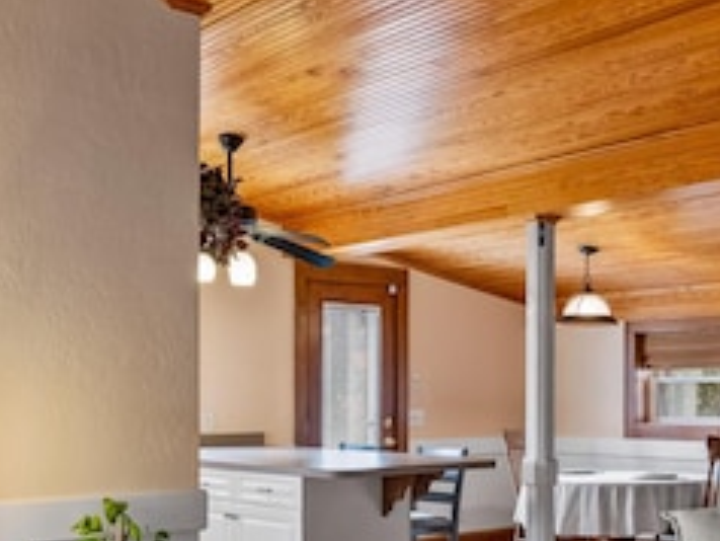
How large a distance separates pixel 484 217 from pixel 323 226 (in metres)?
1.49

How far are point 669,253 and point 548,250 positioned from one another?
1709 millimetres

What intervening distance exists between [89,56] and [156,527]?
1.44 meters

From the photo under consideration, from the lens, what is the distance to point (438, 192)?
6.17 meters

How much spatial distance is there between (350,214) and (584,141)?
6.49 feet

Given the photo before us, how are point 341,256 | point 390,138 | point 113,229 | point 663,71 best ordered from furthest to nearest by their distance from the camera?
1. point 341,256
2. point 390,138
3. point 663,71
4. point 113,229

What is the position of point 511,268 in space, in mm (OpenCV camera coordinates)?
(1094, -6, 8167)

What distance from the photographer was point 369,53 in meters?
4.58

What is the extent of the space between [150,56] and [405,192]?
2.78m

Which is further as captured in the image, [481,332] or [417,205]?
[481,332]

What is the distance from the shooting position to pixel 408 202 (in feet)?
21.1

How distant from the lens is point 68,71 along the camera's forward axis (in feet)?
11.8

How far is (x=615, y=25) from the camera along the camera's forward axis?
413 cm

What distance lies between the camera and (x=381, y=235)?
6.67m

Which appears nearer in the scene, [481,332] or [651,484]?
[651,484]

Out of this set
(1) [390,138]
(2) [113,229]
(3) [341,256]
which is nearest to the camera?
(2) [113,229]

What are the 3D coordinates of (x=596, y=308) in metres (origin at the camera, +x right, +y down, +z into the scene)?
(1.51, 0.24, 7.17)

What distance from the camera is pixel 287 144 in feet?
19.3

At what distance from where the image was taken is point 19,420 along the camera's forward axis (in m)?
3.40

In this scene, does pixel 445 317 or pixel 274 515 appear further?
pixel 445 317

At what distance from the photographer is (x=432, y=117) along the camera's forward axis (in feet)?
17.2

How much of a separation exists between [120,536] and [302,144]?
2825 millimetres

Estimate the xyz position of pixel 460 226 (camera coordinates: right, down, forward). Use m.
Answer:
(0.54, -0.23, 6.09)
